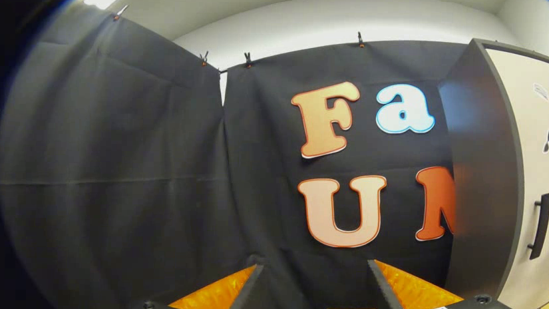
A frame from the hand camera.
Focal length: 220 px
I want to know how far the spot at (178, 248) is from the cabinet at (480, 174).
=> 845mm
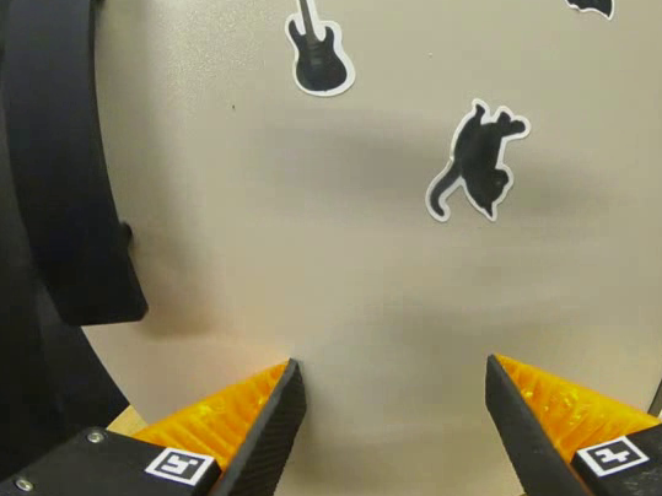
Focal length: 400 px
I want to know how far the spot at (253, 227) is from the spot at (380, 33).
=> 93mm
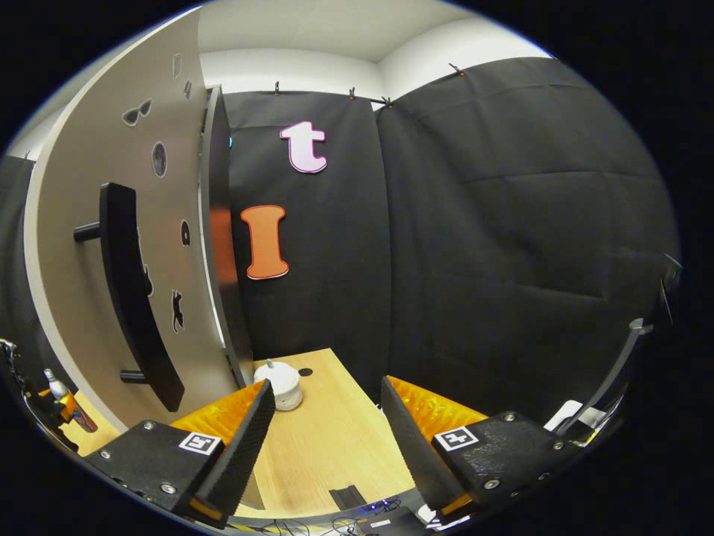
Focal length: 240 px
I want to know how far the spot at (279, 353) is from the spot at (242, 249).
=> 484mm
